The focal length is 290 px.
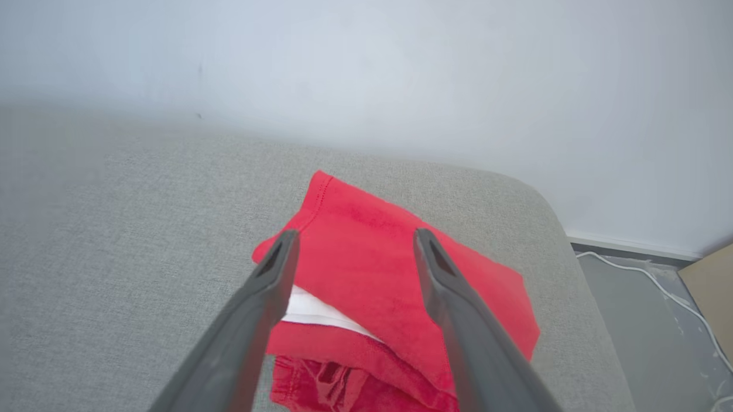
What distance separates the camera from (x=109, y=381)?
19.1cm

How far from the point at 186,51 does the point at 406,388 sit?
1.787 ft

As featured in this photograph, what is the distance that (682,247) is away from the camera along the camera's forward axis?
2.490 feet

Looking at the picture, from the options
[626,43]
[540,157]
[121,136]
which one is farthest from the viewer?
[540,157]

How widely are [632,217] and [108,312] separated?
937 mm

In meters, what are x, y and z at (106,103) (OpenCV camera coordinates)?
(-0.495, -0.196, 0.528)

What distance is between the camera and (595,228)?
69.8 centimetres

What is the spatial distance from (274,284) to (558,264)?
36.8cm

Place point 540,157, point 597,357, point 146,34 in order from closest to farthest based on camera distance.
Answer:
point 597,357, point 146,34, point 540,157

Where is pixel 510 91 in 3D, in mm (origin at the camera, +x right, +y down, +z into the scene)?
(228, -183, 456)

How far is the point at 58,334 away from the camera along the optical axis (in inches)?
7.90

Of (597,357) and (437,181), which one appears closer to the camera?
(597,357)

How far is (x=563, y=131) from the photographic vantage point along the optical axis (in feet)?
1.65

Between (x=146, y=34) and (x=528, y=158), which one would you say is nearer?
(x=146, y=34)

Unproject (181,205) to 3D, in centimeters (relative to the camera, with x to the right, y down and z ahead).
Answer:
(-18.6, 0.0, 28.8)

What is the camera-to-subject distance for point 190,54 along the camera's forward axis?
450 millimetres

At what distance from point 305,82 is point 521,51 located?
33.0 centimetres

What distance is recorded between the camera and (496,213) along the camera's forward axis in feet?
1.21

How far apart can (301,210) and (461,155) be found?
0.40m

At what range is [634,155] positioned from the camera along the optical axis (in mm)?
528

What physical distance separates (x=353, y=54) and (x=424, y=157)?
9.11 inches

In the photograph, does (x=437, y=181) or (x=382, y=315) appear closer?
(x=382, y=315)

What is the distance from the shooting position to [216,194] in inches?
12.03
